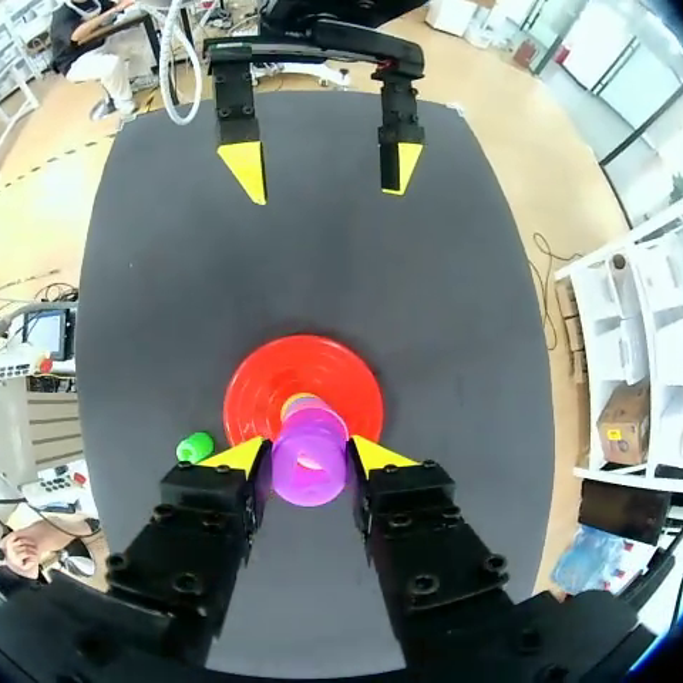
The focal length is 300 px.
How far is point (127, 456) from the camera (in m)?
0.290
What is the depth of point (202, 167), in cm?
36.2
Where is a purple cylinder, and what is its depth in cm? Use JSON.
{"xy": [310, 444], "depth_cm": 9.7}
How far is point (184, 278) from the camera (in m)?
0.334
